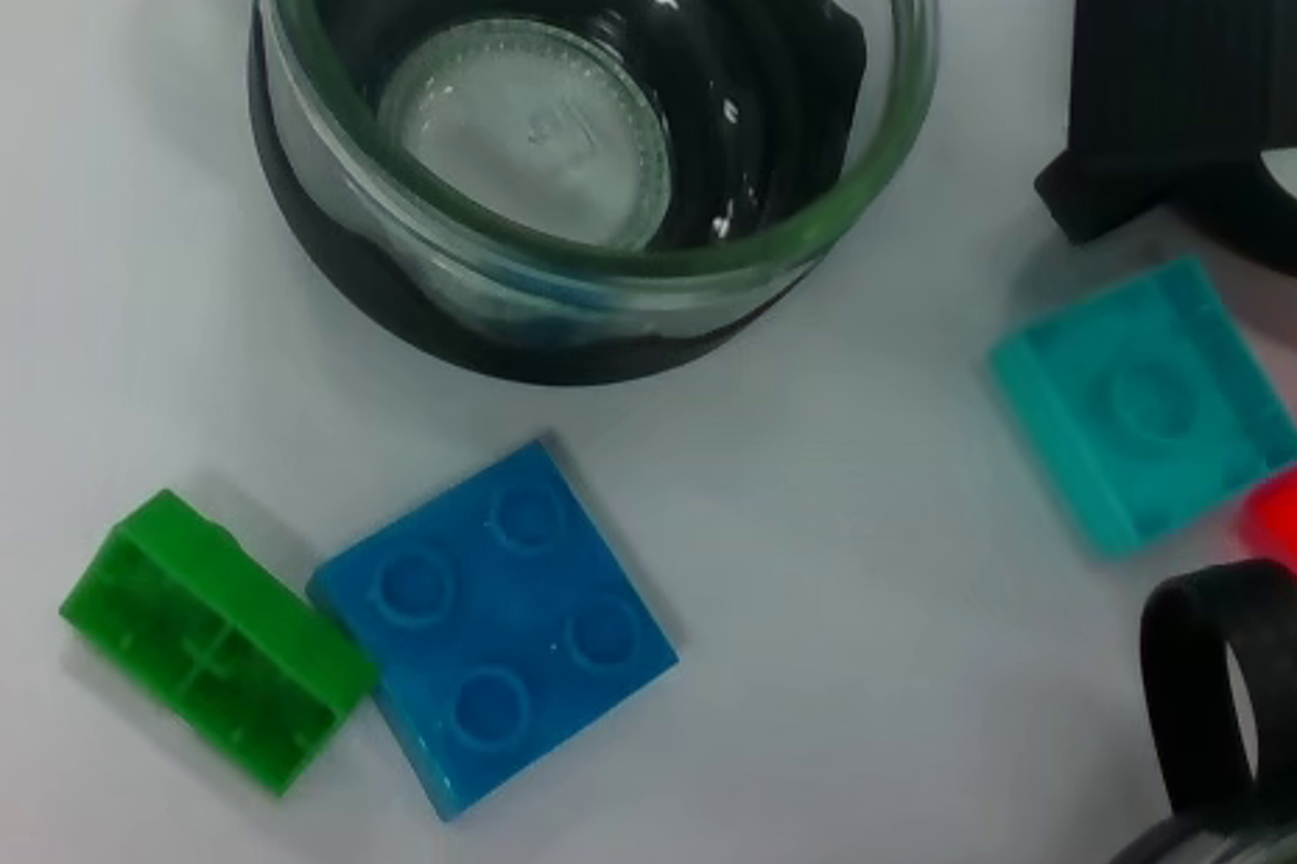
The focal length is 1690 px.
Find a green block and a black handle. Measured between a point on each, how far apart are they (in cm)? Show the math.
Green block: pixel (199, 624), depth ≈ 18.3 cm
Black handle: pixel (1250, 610), depth ≈ 17.9 cm
Offset across the image ≈ 11.1 cm
Depth offset = 18.3 - 17.9 = 0.4 cm
Total distance = √(offset across the image² + depth offset²) = √(11.1² + 0.4²) = 11.1 cm
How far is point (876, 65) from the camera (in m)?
0.193
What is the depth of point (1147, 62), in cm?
17.3
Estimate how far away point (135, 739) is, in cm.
18.5
